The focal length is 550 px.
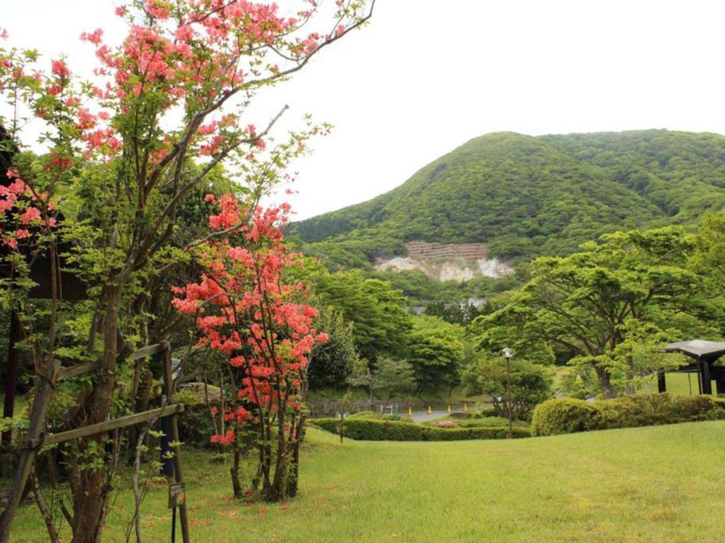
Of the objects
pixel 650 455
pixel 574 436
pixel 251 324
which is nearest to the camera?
pixel 251 324

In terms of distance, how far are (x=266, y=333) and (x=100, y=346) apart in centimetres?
334

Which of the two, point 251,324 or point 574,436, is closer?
point 251,324

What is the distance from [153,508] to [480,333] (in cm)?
1897

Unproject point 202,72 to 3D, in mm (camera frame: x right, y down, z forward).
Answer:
(-1042, -1293, 3582)

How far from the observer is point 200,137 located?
13.2ft

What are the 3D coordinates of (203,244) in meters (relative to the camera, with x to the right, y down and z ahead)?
(-1.48, -0.25, 5.16)

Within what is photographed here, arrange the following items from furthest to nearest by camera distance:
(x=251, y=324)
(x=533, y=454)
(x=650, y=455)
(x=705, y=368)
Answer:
(x=705, y=368) > (x=533, y=454) > (x=650, y=455) > (x=251, y=324)

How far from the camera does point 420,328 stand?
40.2 metres

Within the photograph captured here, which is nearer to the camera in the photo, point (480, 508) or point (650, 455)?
point (480, 508)

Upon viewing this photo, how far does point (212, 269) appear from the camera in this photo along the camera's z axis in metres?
6.10

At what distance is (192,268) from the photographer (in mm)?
8938

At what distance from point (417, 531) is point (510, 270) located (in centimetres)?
7000

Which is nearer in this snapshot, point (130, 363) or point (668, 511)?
point (130, 363)

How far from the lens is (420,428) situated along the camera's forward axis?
759 inches

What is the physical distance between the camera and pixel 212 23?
3.76 meters

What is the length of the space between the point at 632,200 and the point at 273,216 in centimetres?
6751

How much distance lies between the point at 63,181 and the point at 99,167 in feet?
0.77

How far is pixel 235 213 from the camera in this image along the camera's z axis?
20.1ft

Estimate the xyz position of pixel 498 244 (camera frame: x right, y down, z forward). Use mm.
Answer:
(18770, -3804, 76312)

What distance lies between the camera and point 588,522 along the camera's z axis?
5.09 meters

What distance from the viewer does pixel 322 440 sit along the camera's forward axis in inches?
588

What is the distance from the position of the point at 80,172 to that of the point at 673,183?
75290 millimetres
